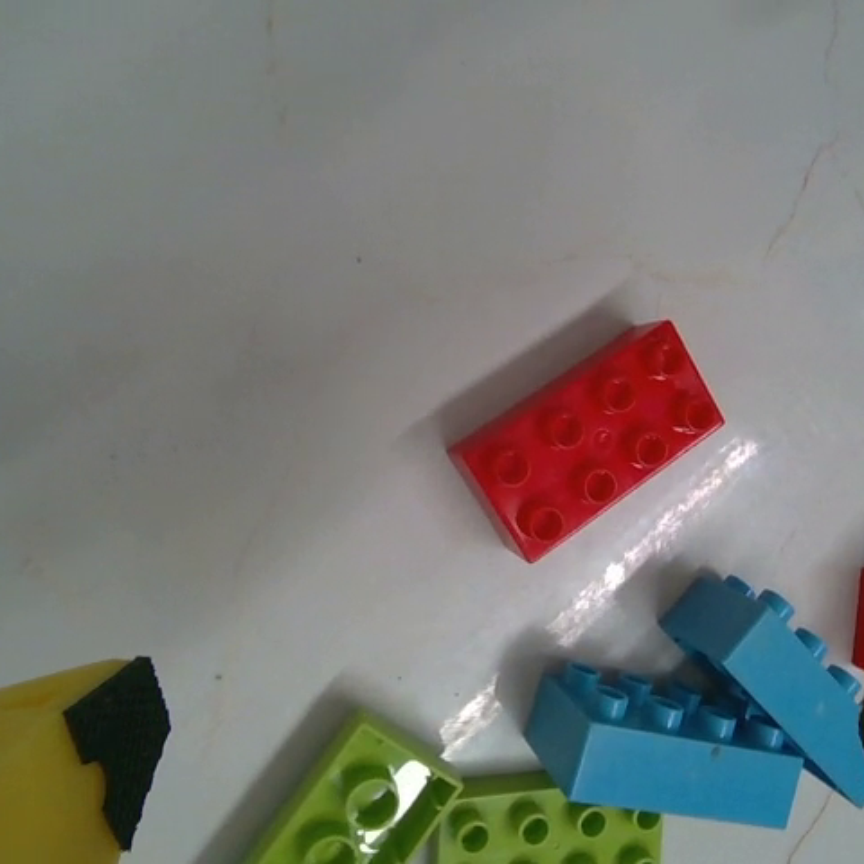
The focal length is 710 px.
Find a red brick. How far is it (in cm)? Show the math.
Location: (589, 438)
Edges: (487, 508), (697, 369)
Apparent span = √((697 - 487)² + (508 - 369)²) = 252 px
Real span ≈ 6.5 cm
Depth = focal length · real span / apparent span = 710 · 6.5 / 252 = 18.3 cm
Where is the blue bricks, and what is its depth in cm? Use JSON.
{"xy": [666, 742], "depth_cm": 16.8}
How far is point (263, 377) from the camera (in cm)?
16.9
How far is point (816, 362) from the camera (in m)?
0.213
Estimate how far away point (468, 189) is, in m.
0.181
